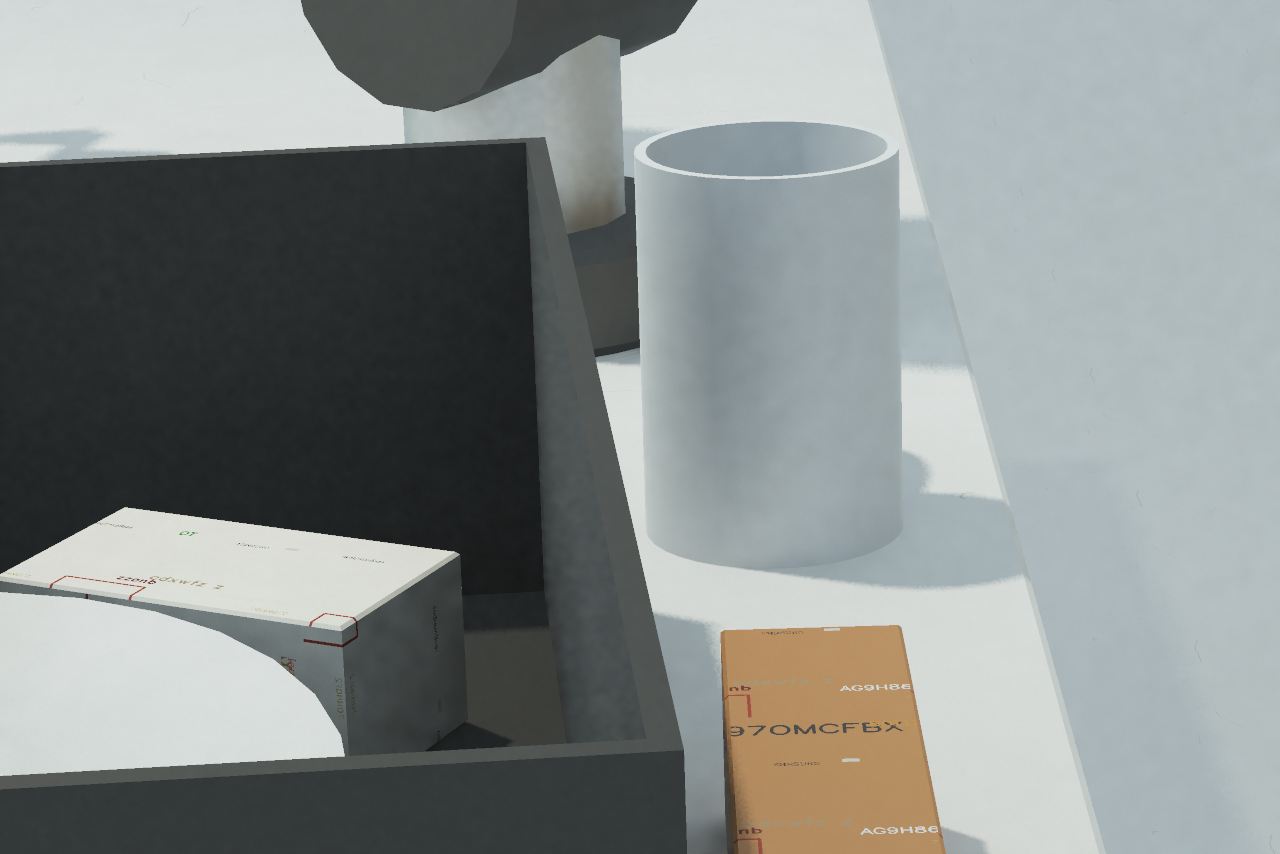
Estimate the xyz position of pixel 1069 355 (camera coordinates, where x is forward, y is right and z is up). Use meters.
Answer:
(3.341, 0.390, 0.065)

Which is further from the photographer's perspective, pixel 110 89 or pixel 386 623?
pixel 110 89

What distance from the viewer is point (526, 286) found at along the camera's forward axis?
914 mm

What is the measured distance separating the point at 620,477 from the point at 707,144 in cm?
35.1

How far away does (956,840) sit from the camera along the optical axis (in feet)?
2.587

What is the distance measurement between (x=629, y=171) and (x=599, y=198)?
226mm

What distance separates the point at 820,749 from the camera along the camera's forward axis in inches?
28.49

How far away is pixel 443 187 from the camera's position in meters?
0.905

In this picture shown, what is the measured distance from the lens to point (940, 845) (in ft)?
2.224

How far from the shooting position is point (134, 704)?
777mm

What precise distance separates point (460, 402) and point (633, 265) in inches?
9.16

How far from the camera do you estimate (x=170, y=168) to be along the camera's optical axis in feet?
2.948

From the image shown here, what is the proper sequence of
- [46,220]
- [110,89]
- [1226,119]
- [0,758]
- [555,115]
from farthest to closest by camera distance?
[1226,119]
[110,89]
[555,115]
[46,220]
[0,758]

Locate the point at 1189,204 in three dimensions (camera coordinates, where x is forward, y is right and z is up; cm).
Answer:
(386.2, 57.7, 23.3)

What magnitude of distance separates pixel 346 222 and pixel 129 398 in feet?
0.231

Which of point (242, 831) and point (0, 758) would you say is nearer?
point (242, 831)

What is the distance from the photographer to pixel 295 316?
912 millimetres

